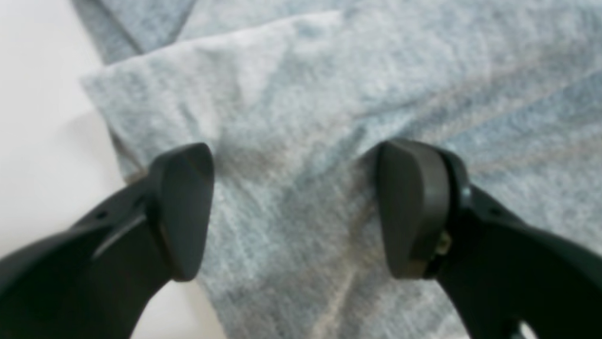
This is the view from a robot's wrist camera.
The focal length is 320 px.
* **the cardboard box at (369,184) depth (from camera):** Not in view
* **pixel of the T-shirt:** (334,84)
